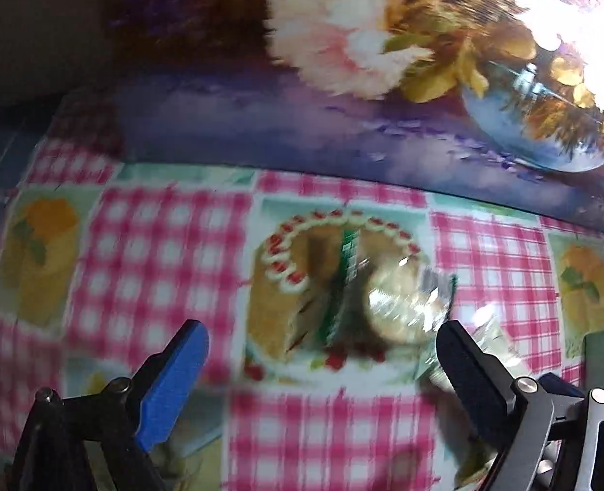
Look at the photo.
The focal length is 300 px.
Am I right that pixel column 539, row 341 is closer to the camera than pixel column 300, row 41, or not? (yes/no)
no
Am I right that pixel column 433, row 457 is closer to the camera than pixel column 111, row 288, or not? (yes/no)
yes
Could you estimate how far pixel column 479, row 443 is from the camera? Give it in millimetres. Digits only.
139
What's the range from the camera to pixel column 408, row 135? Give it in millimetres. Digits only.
173
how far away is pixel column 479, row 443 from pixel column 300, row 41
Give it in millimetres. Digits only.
269
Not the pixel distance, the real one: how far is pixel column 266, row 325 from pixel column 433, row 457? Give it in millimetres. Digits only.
135
